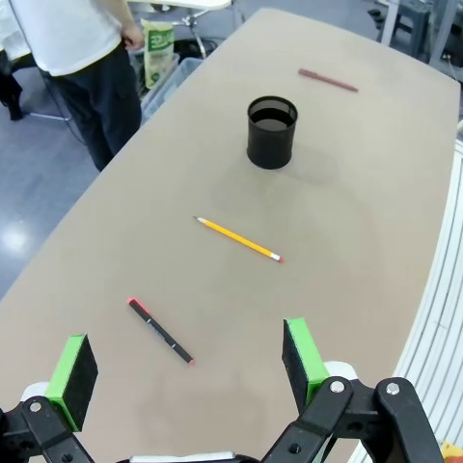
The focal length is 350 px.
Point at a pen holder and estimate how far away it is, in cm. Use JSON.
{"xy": [270, 131], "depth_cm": 51.5}
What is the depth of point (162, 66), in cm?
185.2
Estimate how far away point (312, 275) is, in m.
0.51
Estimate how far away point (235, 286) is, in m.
0.52
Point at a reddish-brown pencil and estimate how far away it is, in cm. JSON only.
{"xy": [328, 79], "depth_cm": 67.9}
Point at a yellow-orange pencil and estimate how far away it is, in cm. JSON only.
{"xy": [238, 239], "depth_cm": 54.6}
